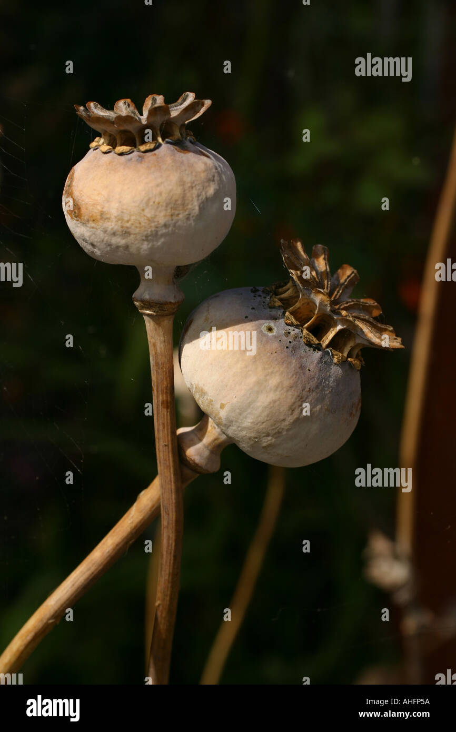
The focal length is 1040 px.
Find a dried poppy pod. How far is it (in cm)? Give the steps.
Position in the image: (283, 360)
Endpoints: (197, 460), (346, 266)
Apparent size = √((346 - 197)² + (460 - 266)²) = 245 px
Physical size ≈ 5.8 cm
Distance = focal length × physical size / apparent size = 1040 × 5.8 / 245 = 24.6 cm
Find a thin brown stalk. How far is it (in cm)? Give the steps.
Position in the image: (167, 493)
Endpoints: (164, 315), (167, 681)
Apparent size = √((167 - 164)² + (681 - 315)²) = 366 px
Physical size ≈ 9.1 cm
Distance = focal length × physical size / apparent size = 1040 × 9.1 / 366 = 25.9 cm
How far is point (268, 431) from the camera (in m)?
0.246
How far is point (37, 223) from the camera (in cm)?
33.5
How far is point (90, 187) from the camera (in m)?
0.233
